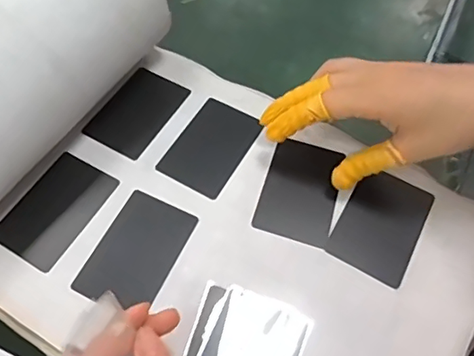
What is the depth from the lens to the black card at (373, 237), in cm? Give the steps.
Edges: (404, 181), (360, 270)
Physical size across the view ≈ 7.1 cm
Size in the image = √((404 − 360)² + (270 − 181)²) = 99 px
Focal length ≈ 510 px
Depth = focal length × physical size / size in the image = 510 × 7.1 / 99 = 36.6 cm
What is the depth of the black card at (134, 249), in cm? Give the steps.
Edges: (149, 195), (88, 297)
Physical size across the view ≈ 8.2 cm
Size in the image = √((149 − 88)² + (297 − 195)²) = 119 px
Depth = focal length × physical size / size in the image = 510 × 8.2 / 119 = 35.1 cm
